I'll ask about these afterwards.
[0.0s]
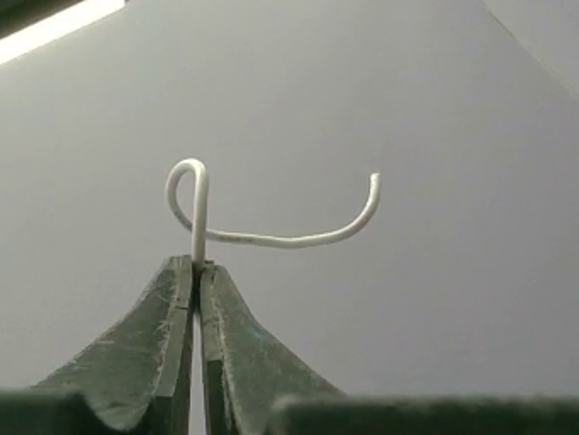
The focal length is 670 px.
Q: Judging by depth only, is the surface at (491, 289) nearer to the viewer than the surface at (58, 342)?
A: No.
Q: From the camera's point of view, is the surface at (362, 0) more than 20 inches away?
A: Yes.
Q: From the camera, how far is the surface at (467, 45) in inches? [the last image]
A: Around 26.7 inches.
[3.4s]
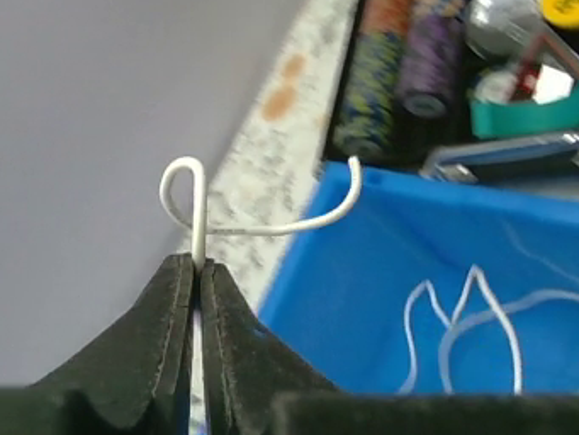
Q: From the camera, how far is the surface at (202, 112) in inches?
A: Around 24.4 inches.
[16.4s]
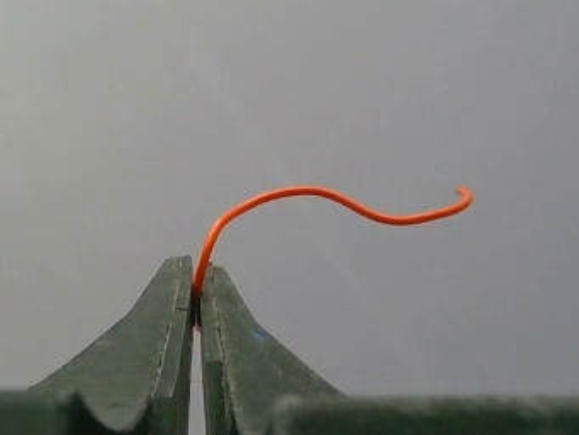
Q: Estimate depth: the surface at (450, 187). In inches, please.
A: Around 19.4 inches.
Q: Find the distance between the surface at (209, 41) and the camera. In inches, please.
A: Around 20.3 inches.
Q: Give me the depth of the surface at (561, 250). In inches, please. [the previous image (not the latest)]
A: Around 12.7 inches.
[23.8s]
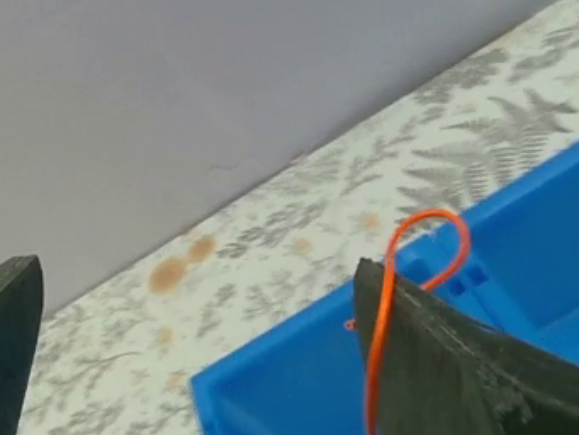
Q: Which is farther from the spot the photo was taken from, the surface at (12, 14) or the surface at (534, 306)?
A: The surface at (12, 14).
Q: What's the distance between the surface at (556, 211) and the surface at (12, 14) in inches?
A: Around 14.8 inches.
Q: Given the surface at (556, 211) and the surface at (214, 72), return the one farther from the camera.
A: The surface at (214, 72).
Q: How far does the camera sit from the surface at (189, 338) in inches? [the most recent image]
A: Around 21.4 inches.
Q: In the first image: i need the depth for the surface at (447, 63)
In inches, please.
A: Around 26.2 inches.
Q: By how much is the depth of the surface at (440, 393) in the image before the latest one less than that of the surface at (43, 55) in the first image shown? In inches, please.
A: 3.1 inches.
